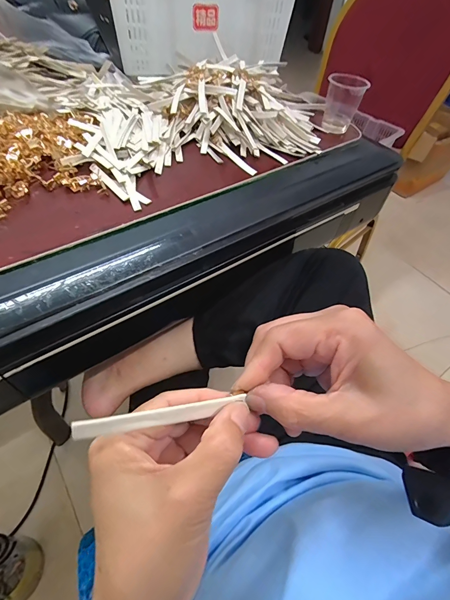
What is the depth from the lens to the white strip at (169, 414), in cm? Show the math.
Edge pixels: (70, 429), (245, 400)
Physical size across the line of sight ~ 9.7 cm
Apparent size = sqrt((245 - 70)**2 + (429 - 400)**2) = 177 px
Focal length ~ 320 px
Depth = focal length * physical size / apparent size = 320 * 9.7 / 177 = 17.5 cm
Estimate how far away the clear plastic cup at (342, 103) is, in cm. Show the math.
Edge pixels: (348, 74), (340, 134)
Physical size across the line of sight ~ 10.8 cm
Apparent size = sqrt((348 - 340)**2 + (134 - 74)**2) = 61 px
Depth = focal length * physical size / apparent size = 320 * 10.8 / 61 = 56.7 cm
